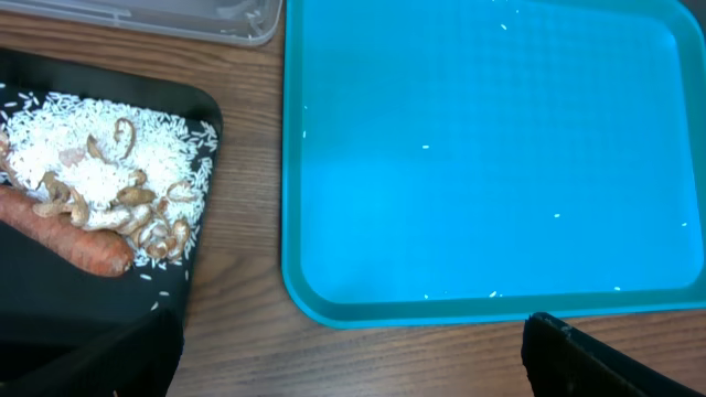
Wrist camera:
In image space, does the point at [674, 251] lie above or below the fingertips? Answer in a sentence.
The point at [674, 251] appears above the fingertips in the image.
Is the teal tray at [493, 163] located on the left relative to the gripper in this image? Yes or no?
No
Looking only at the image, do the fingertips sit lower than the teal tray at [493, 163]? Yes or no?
Yes.
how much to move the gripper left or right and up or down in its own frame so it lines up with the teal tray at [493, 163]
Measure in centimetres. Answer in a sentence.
The alignment correction needed for the teal tray at [493, 163] in the gripper's frame is 12.1 cm to the right and 3.5 cm down.
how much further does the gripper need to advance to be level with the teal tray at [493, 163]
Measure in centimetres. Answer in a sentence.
The along-axis distance from the fingertips to the teal tray at [493, 163] works out to 22.1 cm.
